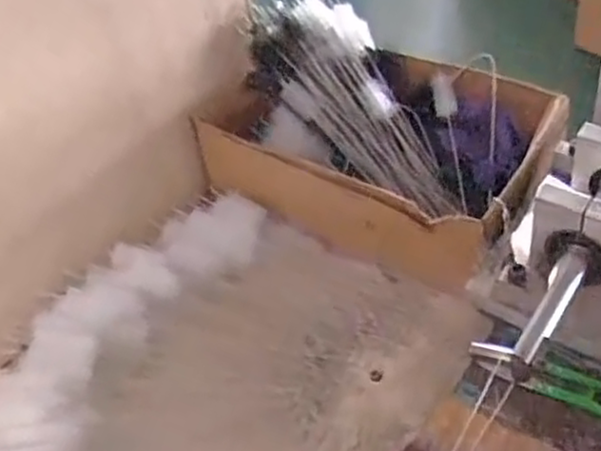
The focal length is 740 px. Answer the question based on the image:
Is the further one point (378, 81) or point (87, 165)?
point (378, 81)

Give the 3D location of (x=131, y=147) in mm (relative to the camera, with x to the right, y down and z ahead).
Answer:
(-135, -64, 630)

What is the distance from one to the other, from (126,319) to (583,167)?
339mm

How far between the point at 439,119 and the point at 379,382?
0.24m

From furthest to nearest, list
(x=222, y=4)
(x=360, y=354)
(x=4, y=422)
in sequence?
1. (x=222, y=4)
2. (x=360, y=354)
3. (x=4, y=422)

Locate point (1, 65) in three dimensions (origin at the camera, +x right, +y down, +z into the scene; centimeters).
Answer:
(-20.0, -11.0, 53.5)

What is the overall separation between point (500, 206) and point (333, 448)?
0.20m

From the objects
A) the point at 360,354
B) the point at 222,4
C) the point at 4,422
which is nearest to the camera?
the point at 4,422

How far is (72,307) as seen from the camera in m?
0.57

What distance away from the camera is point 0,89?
539 millimetres

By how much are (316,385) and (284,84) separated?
27.1cm

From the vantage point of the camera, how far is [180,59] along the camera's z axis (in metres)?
0.65

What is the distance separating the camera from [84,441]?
1.637ft

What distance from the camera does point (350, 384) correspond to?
0.55 metres

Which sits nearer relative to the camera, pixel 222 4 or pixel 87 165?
pixel 87 165

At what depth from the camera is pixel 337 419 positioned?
0.53 metres

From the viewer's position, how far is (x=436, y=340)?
0.57m

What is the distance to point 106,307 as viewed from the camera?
1.875 ft

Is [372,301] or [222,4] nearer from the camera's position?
[372,301]

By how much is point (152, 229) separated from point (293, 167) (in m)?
0.13

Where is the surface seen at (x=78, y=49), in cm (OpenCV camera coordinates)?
(-16.2, -13.2, 57.5)

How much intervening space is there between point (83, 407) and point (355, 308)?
0.20 metres

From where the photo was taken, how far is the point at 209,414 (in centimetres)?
52.4
